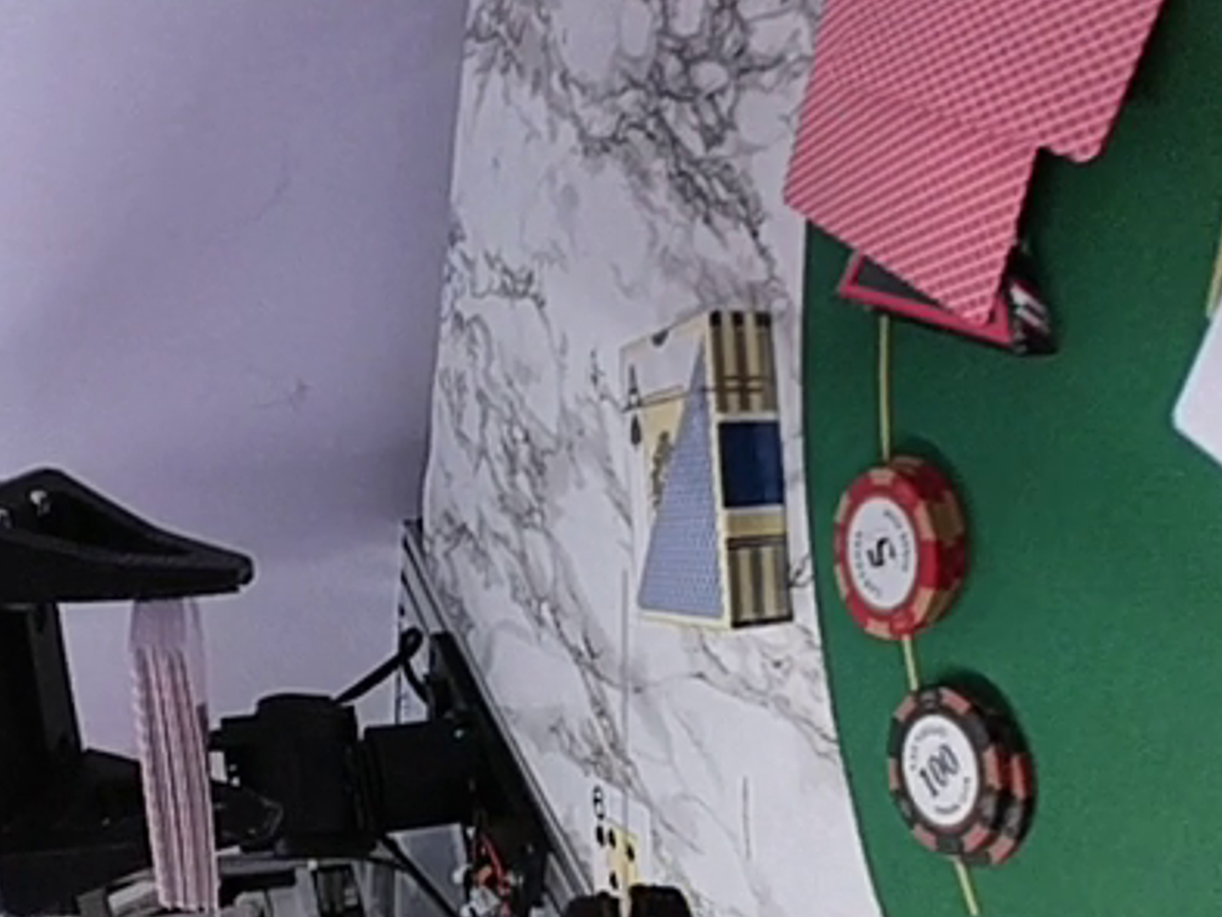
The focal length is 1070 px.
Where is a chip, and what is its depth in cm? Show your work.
Pixel: (900, 520)
Edges: (896, 458), (908, 635)
Size in the image = √((908 - 896)² + (635 - 458)²) = 177 px
Physical size ≈ 4.1 cm
Depth = focal length · physical size / size in the image = 1070 · 4.1 / 177 = 24.8 cm
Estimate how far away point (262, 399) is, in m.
0.691
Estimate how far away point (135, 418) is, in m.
0.660
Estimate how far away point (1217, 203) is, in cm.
16.6
